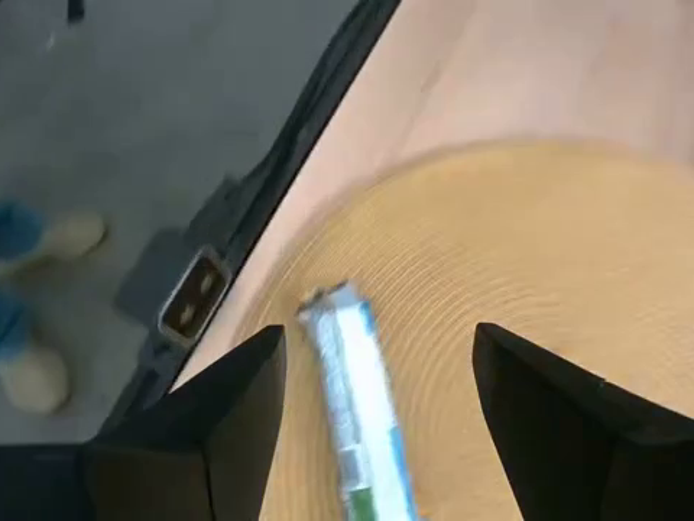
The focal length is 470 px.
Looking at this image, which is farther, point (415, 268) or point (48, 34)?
point (48, 34)

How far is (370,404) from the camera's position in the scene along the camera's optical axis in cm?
21.5

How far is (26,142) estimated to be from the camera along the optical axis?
1.348 metres

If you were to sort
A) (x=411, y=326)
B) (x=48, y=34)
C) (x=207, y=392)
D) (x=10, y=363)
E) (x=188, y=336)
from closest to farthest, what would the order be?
(x=207, y=392) → (x=188, y=336) → (x=411, y=326) → (x=10, y=363) → (x=48, y=34)

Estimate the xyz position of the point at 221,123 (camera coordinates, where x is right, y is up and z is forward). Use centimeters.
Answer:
(-37.6, 40.9, 138.5)

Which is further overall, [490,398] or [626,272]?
[626,272]

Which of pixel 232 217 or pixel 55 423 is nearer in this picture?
pixel 232 217

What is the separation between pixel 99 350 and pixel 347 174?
1.071m

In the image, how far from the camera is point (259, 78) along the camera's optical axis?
145.2 cm

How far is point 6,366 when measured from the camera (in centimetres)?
105.7

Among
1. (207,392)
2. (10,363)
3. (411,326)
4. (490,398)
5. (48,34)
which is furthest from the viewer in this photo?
(48,34)

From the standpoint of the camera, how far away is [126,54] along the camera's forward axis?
149.0 centimetres

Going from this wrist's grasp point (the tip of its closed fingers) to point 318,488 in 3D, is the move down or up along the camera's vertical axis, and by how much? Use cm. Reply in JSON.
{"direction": "down", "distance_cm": 9.2}

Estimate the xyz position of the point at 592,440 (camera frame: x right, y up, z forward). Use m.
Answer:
(0.033, -0.024, 0.064)

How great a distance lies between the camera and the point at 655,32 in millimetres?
345

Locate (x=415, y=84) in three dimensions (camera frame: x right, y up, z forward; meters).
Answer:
(0.047, 0.122, 0.326)

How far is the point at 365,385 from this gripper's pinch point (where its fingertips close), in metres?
0.116

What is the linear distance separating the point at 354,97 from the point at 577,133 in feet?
0.490

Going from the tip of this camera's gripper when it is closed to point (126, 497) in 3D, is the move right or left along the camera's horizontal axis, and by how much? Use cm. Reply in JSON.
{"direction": "left", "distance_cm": 2.6}

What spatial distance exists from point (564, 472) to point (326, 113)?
282 mm

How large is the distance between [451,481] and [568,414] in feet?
0.601

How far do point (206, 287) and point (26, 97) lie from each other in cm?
159.0

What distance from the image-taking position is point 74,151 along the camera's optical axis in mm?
1339

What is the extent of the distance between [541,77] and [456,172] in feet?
0.338

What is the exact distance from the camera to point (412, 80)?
32.7cm

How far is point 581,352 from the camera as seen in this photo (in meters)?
0.255

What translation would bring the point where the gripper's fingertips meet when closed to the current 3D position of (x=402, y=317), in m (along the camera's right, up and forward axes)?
(0.024, -0.013, 0.151)
